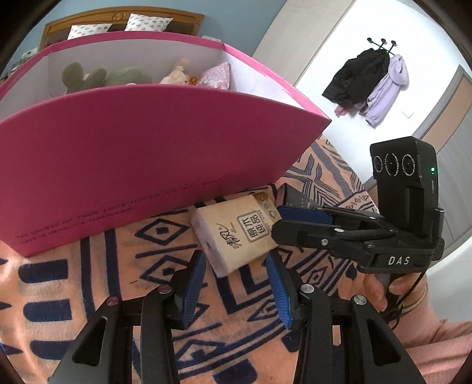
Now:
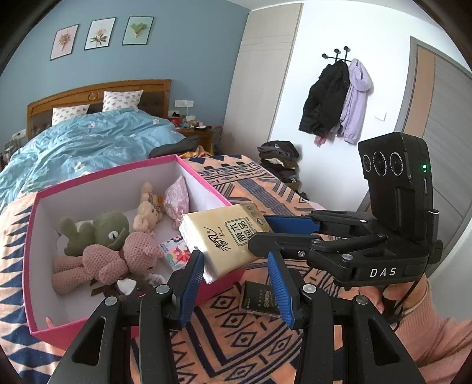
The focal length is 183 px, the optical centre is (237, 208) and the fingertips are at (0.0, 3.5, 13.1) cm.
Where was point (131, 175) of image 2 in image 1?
[168, 46]
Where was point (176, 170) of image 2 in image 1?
[221, 58]
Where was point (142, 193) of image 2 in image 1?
[177, 65]
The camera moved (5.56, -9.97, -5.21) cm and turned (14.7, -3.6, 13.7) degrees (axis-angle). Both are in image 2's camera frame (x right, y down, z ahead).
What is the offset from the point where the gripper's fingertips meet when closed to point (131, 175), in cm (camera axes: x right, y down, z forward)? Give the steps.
Same point in image 1: (168, 46)
Lens distortion: too large to triangulate
Depth ≈ 28.6 cm
Right of the camera ≈ -19.1 cm
Down from the camera ≈ -6.0 cm
Offset = (right, down, depth) - fingertips = (-19.1, -6.0, 28.6) - (0.0, 3.5, 13.1) = (-19.1, -9.5, 15.5) cm
Between the fingers? no
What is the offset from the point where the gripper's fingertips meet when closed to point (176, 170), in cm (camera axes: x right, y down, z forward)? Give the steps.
Same point in image 1: (221, 58)
Lens distortion: too large to triangulate
Depth ≈ 34.1 cm
Right of the camera ≈ -12.1 cm
Down from the camera ≈ -7.5 cm
Offset = (right, down, depth) - fingertips = (-12.1, -7.5, 34.1) - (0.0, 3.5, 13.1) = (-12.1, -11.0, 21.0) cm
Between the fingers? no
